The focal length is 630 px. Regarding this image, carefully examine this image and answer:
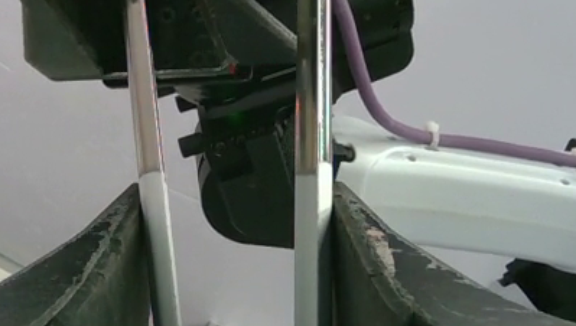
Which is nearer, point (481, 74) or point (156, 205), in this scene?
point (156, 205)

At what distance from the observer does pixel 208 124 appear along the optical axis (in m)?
0.29

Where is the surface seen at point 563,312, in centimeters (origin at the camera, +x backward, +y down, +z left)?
(-39.9, 9.1, -16.8)

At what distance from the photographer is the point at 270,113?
0.956 ft

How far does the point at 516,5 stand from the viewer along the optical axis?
2.117 feet

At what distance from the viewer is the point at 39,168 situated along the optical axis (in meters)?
0.71

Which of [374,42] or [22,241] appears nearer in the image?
[374,42]

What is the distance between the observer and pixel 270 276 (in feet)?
2.48

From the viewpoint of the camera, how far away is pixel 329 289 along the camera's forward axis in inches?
5.11

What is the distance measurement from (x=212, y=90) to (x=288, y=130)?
1.57 inches

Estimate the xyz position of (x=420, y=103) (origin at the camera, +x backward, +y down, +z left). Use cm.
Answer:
(-68.1, -6.6, -14.2)

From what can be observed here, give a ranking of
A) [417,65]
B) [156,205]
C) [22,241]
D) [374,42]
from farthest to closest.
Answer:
[22,241] → [417,65] → [374,42] → [156,205]

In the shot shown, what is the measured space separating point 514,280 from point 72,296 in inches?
15.76

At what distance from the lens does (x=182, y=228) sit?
731 millimetres

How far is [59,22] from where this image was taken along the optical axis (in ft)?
0.47

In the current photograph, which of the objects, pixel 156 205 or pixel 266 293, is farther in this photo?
pixel 266 293

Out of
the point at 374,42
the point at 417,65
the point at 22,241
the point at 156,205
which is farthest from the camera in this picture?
the point at 22,241

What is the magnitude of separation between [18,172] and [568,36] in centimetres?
62.4

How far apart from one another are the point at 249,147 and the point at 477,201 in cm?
13.4

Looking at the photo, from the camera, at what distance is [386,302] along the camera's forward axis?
8.2 cm

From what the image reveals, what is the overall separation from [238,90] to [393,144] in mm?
92

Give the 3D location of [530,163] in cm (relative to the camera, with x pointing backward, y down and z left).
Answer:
(-36.1, 0.0, -13.6)

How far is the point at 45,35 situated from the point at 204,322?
0.67 metres
